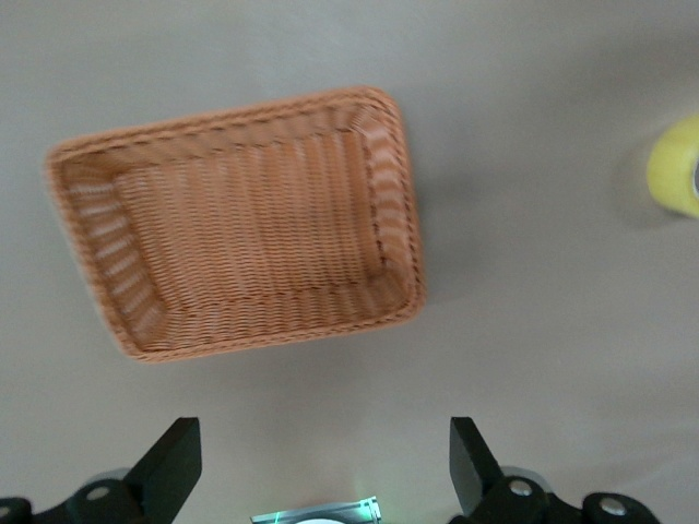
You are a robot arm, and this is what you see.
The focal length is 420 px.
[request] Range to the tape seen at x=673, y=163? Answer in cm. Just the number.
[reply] 43.6
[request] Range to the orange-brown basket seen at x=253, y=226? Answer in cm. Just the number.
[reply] 47.5
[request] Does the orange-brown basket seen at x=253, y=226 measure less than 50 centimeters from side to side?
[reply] Yep
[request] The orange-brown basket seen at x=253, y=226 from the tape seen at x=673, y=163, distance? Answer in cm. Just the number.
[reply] 45.0
